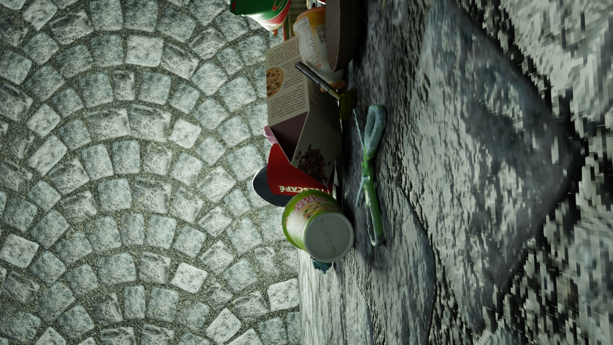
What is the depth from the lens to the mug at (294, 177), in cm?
73.8
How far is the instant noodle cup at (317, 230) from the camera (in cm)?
63.8
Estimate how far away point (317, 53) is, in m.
0.570
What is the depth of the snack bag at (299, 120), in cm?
65.2
